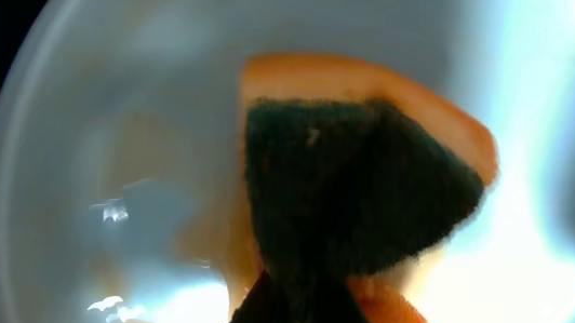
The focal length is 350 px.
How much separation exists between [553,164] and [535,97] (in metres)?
0.02

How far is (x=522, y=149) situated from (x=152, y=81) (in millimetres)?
111

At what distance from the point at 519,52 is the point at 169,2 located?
97mm

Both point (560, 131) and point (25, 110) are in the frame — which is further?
point (560, 131)

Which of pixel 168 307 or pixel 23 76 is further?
pixel 168 307

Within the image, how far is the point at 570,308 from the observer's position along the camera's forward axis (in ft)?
0.39

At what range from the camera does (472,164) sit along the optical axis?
0.10 meters

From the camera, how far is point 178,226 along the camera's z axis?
0.335ft

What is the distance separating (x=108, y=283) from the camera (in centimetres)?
10.3

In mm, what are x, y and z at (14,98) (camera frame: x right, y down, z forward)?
(-62, -14, 81)

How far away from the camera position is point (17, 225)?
0.297 feet

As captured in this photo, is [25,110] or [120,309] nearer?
[25,110]

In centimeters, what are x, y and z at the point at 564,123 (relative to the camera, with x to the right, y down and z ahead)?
(8.6, -1.2, 10.4)

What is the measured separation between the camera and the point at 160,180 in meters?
0.10

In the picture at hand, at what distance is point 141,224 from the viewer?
0.10 metres

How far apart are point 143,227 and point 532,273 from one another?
0.13m

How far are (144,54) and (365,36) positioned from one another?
0.06 metres

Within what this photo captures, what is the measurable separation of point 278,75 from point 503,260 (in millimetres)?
98

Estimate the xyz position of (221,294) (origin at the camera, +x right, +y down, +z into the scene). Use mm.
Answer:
(-20, 39, 105)

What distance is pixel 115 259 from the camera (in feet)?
0.34

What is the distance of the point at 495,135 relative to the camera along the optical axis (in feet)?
0.35
